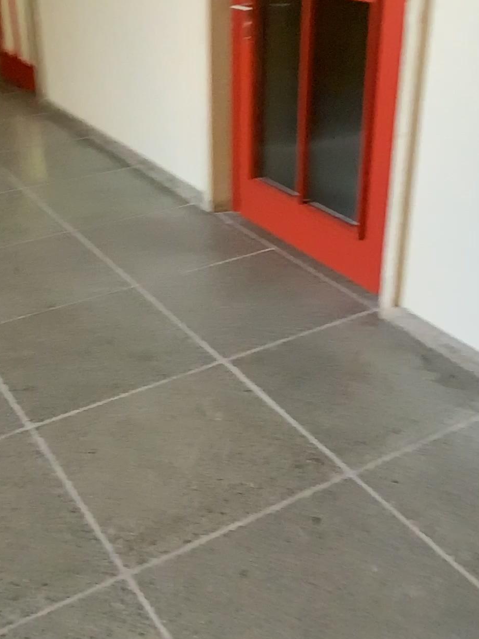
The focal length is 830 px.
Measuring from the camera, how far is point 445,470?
7.72ft

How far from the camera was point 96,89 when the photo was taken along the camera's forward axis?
4818mm

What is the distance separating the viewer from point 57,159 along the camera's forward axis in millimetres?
4759

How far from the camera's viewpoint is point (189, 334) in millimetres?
2993

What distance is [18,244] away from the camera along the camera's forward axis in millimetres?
3685

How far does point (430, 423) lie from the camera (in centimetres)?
254

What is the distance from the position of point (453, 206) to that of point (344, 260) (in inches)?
27.7

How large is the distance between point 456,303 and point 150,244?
1464 millimetres

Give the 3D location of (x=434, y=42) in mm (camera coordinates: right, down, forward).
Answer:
(610, -865, 2552)

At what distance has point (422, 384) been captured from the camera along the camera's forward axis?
8.95 ft

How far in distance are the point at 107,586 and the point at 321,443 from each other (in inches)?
30.4

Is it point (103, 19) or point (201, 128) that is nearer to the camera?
point (201, 128)

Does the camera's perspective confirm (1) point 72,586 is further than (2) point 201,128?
No

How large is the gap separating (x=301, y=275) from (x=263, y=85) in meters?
0.84

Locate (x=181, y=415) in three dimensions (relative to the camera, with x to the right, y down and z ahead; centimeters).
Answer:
(-18, 29, 257)

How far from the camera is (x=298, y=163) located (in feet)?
11.2

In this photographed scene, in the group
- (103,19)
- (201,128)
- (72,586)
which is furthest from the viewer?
(103,19)

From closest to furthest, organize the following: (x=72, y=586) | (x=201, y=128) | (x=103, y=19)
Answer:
1. (x=72, y=586)
2. (x=201, y=128)
3. (x=103, y=19)

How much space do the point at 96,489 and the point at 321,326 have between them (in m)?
1.13

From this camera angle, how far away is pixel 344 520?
7.16ft

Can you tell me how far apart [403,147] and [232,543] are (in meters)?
1.44

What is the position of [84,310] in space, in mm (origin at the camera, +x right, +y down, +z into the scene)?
(-591, -33, 3145)
